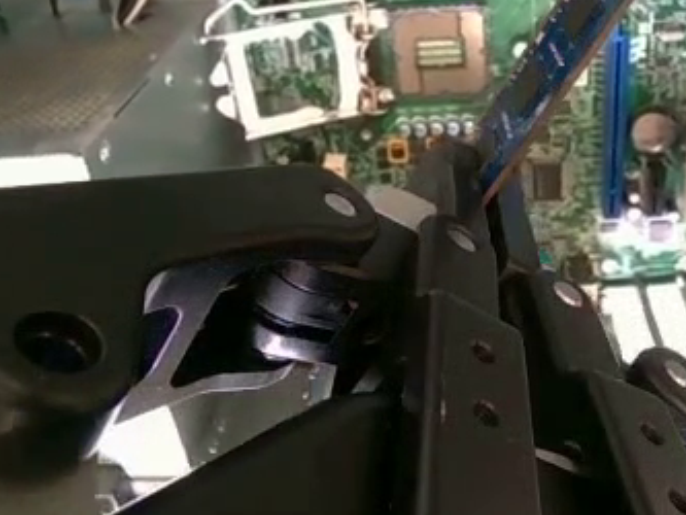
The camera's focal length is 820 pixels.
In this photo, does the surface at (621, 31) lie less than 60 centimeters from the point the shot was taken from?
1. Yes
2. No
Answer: 1.
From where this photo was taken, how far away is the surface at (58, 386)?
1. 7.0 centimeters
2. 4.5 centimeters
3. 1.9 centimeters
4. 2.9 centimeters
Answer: 1.
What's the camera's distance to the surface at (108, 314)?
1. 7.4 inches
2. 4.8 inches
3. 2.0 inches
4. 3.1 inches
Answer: 4.
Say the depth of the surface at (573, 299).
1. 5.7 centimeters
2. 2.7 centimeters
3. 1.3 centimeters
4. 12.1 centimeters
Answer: 4.
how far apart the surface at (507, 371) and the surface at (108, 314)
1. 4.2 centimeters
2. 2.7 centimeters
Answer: 1.
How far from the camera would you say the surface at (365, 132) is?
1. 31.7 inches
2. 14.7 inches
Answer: 2.
